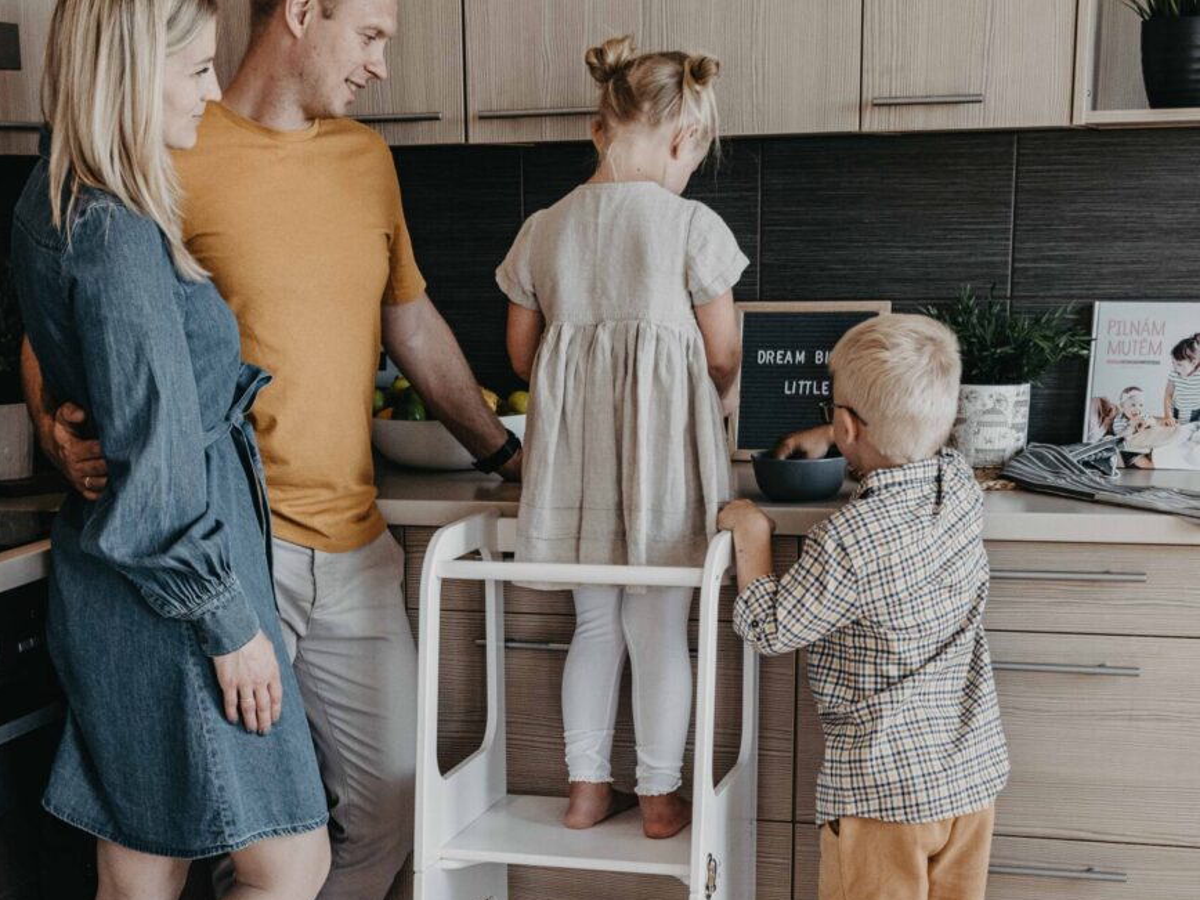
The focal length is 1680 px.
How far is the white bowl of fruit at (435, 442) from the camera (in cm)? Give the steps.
Opposite edges: (373, 445), (524, 427)
Actual span ~ 23.8 cm
Span in the image = sqrt((524 - 373)**2 + (445 - 427)**2) = 152 px
Distance from the camera = focal length * actual span / span in the image = 1680 * 23.8 / 152 = 263.1 cm
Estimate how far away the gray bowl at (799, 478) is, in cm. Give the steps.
Opposite edges: (754, 478), (846, 478)
Actual span ~ 12.6 cm
Span in the image = 846 - 754 = 92 px
Distance from the camera = focal length * actual span / span in the image = 1680 * 12.6 / 92 = 230.1 cm
